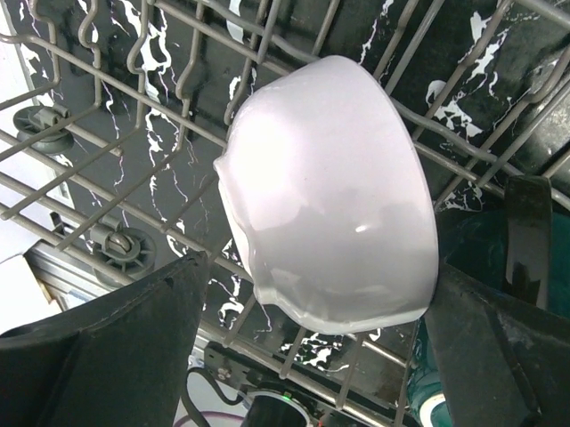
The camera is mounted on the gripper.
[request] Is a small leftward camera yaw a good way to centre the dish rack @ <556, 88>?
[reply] no
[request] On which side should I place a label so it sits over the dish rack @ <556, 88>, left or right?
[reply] right
